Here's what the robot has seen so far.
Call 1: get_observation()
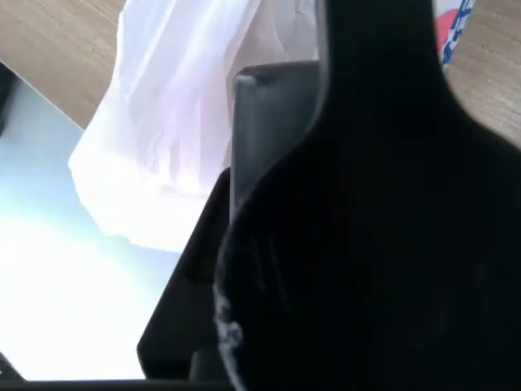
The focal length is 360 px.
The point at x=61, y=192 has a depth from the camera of 1373 millimeters.
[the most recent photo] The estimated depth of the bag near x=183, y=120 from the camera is 237 millimeters.
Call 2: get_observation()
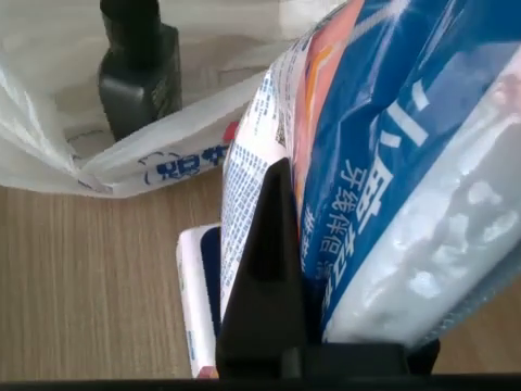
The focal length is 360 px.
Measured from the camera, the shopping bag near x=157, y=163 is 261 millimeters away.
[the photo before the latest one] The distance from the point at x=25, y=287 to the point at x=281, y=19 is 1599 millimeters.
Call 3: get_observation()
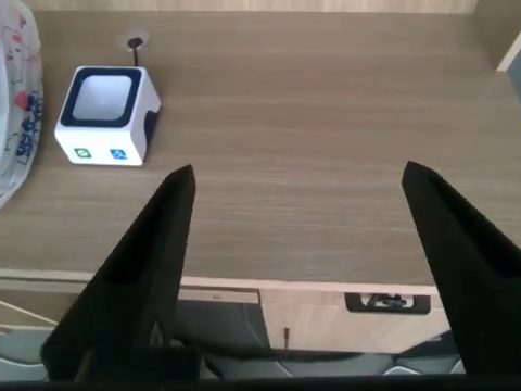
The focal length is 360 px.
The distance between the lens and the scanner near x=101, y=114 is 420 millimeters.
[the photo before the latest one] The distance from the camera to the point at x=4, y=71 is 211 millimeters.
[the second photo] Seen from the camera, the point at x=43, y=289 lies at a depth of 246 millimeters.
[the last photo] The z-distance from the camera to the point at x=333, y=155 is 459 millimeters.
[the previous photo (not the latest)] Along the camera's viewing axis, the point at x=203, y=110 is 254 millimeters out.
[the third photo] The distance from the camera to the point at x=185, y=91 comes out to 522 millimeters.
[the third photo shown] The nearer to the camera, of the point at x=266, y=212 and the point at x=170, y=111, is the point at x=266, y=212.
